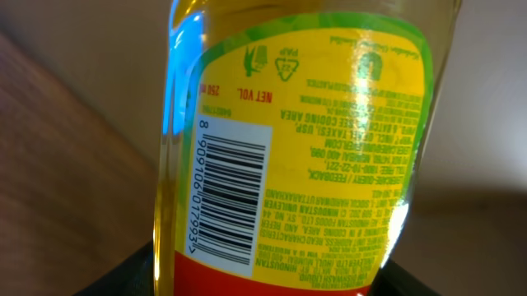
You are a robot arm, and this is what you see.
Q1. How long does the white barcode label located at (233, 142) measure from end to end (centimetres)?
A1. Best guess, 3 centimetres.

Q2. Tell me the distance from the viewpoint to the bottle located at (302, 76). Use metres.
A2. Close to 0.05 metres.

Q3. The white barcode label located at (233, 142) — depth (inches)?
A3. It's 2 inches away.

